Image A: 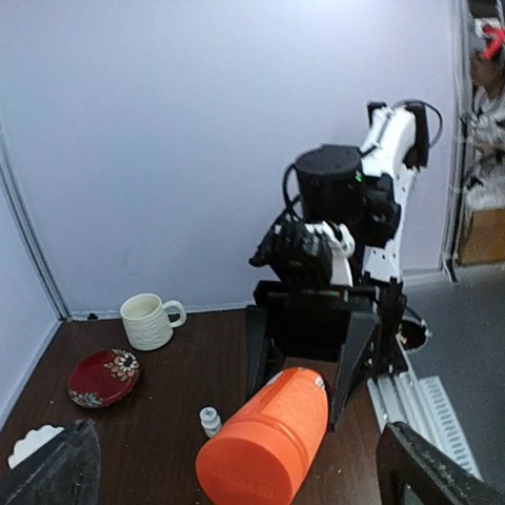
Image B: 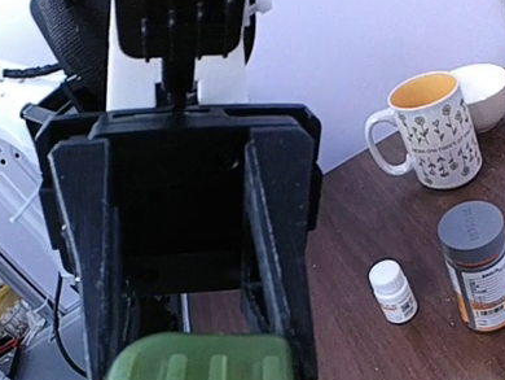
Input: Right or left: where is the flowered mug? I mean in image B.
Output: right
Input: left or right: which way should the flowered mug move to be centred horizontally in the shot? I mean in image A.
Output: right
